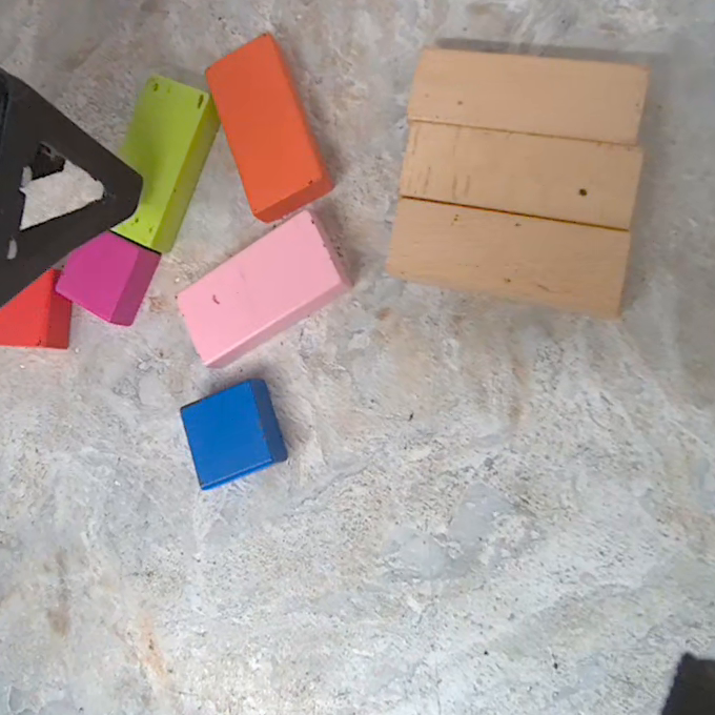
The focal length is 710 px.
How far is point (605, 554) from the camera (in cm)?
22.2
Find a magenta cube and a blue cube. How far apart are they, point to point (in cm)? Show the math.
Magenta cube: pixel (111, 267), depth ≈ 27.6 cm
Blue cube: pixel (230, 421), depth ≈ 25.2 cm
Gap in the image plane ≈ 7.2 cm
Depth gap = 27.6 - 25.2 = 2.4 cm
Distance = √(gap in the image plane² + depth gap²) = √(7.2² + 2.4²) = 7.6 cm
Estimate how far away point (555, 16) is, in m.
0.247
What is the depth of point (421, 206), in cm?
24.0
